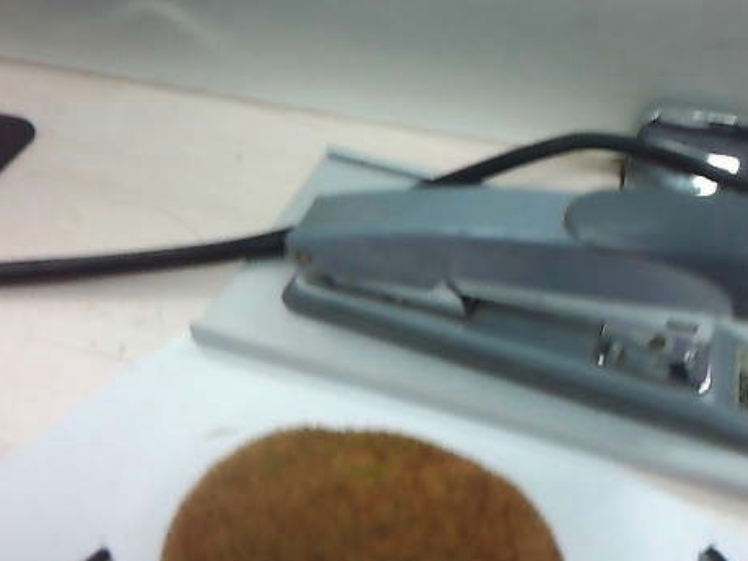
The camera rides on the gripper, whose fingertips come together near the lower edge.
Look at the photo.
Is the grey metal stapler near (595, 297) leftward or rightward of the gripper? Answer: The side of the gripper that the grey metal stapler near (595, 297) is on is the right.
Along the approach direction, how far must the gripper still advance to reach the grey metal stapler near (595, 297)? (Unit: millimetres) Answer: Counting only the direction the gripper points, the grey metal stapler near (595, 297) is ahead of the jaw tips by 85 millimeters.
